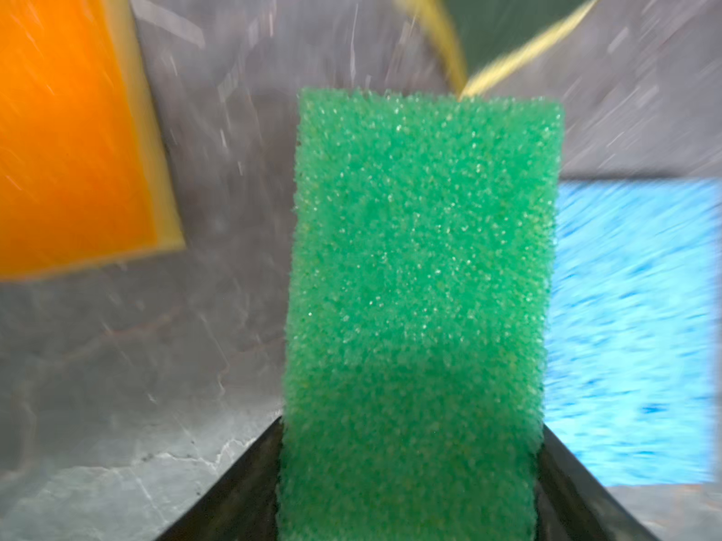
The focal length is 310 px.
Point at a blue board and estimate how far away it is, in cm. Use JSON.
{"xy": [633, 305], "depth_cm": 12.9}
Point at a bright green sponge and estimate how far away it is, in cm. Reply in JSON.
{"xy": [422, 248], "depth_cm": 7.0}
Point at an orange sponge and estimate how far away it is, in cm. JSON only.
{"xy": [68, 181], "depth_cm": 12.2}
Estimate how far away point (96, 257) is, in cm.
12.5
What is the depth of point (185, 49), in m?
0.139
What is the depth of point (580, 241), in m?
0.128
